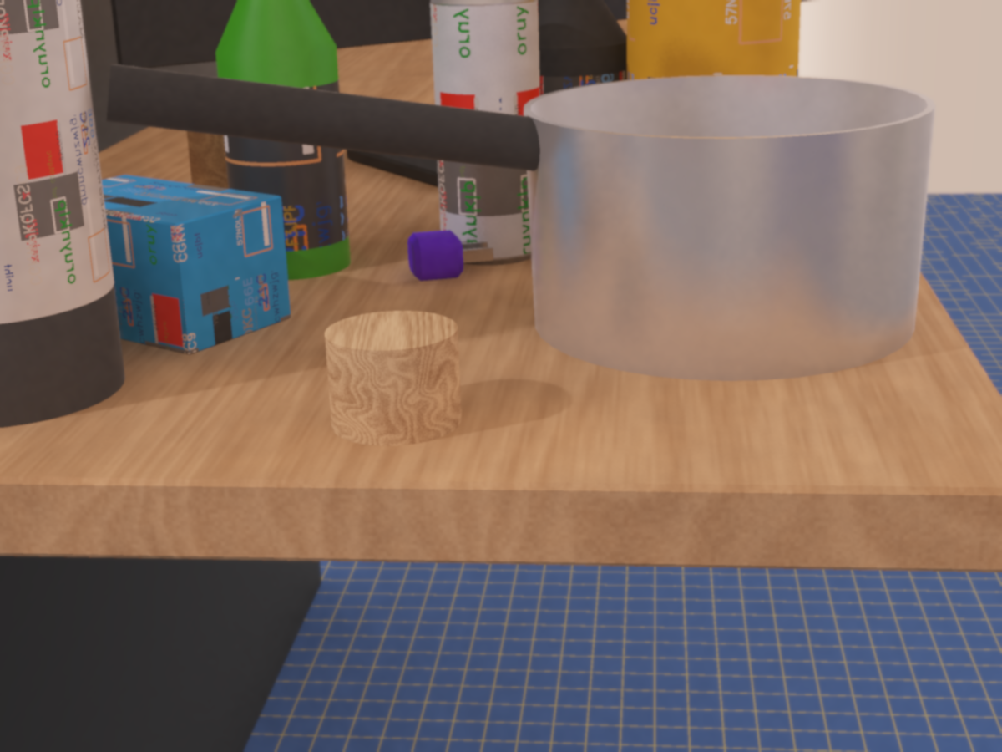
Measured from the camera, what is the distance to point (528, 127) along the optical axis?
59.3cm

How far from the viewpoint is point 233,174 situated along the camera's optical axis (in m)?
0.727

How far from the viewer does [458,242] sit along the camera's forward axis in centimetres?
71.8

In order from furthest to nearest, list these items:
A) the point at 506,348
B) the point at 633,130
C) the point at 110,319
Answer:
the point at 633,130
the point at 506,348
the point at 110,319

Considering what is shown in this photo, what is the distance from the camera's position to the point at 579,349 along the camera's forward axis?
60.0cm

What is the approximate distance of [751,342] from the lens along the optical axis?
565 millimetres

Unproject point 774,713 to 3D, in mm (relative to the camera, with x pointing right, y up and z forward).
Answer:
(378, -467, 2030)

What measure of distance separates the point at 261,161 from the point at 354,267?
0.244 ft

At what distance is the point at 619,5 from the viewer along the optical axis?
1041mm

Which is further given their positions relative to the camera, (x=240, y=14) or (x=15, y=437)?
(x=240, y=14)

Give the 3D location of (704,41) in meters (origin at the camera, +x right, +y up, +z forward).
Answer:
(0.099, 0.163, 0.715)

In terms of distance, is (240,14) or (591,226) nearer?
(591,226)

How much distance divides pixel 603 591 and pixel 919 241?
1.834m

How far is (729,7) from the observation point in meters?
0.709

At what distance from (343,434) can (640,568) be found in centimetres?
198.1

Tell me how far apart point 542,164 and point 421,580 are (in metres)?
1.906

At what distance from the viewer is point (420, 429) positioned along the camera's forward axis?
518 millimetres
